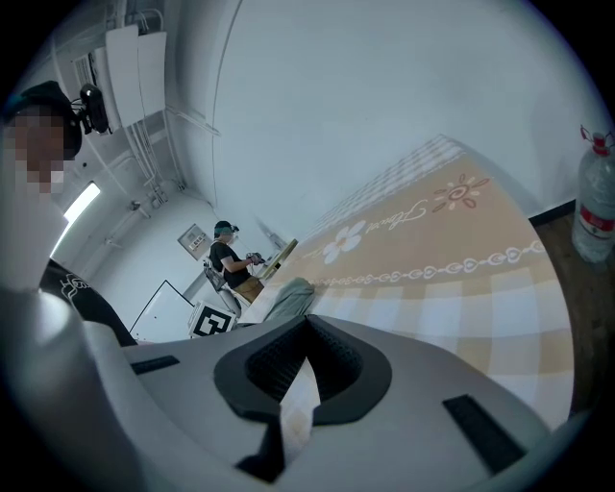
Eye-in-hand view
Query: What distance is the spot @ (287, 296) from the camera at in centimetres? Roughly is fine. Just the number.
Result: 31
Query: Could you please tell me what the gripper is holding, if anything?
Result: The gripper doesn't appear to be holding anything between its jaws.
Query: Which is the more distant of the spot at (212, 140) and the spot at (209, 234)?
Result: spot at (209, 234)
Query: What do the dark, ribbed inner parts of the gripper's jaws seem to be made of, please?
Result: They seem to be made of black rubber or a flexible plastic.
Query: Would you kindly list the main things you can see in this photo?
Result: I can see two people, a table with a patterned covering, a crumpled grey-green cloth, a large clear bottle with a red cap, a black-and-white square marker, a framed picture on the wall and a ceiling light.
